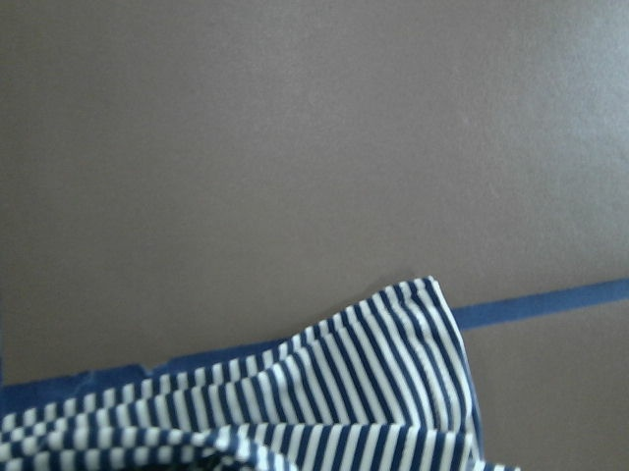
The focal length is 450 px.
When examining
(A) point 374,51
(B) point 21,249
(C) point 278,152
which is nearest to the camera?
(B) point 21,249

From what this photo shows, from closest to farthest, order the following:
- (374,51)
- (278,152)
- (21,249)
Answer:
1. (21,249)
2. (278,152)
3. (374,51)

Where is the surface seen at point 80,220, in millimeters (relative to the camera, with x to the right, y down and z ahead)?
(-87, -5, 168)

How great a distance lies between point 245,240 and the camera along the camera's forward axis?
182mm

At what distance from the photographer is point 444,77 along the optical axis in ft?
0.73

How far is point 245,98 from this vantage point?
0.19 metres

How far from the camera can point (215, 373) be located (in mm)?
170

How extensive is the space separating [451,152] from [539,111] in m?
0.06

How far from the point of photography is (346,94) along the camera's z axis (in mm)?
204

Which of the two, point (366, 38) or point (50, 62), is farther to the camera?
point (366, 38)

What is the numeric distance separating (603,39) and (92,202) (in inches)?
11.00

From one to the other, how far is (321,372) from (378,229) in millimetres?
64

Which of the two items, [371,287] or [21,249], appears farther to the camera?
[371,287]

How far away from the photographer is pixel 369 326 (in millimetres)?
187

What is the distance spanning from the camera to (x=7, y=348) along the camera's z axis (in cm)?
15.5

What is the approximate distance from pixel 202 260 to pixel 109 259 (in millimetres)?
34

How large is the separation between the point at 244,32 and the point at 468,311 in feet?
0.52

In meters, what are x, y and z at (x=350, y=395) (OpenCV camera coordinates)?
(0.014, 0.063, 0.178)

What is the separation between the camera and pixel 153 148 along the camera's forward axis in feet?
0.58

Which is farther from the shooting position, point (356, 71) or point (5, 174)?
point (356, 71)

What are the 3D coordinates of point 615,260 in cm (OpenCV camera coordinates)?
(15.2, 1.3, 23.0)

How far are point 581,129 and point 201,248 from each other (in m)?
0.20

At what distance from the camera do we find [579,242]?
22.6 cm
